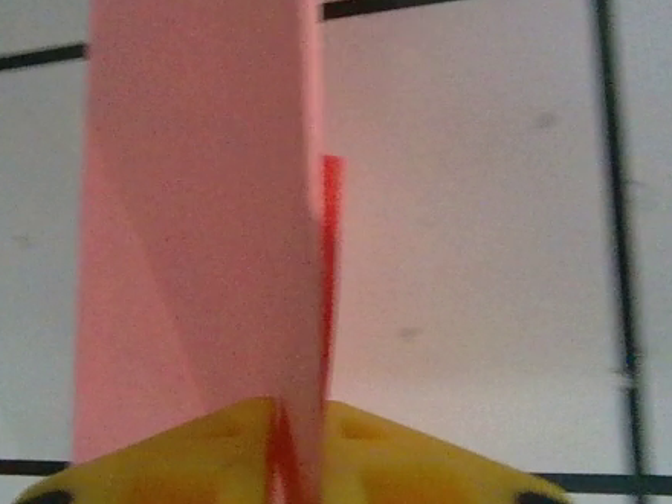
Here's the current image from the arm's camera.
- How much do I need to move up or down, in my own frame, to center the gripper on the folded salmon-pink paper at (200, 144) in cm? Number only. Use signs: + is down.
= -2.5
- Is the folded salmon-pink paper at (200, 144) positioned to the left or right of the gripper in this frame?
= left
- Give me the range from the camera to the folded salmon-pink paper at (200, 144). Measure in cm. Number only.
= 13.5
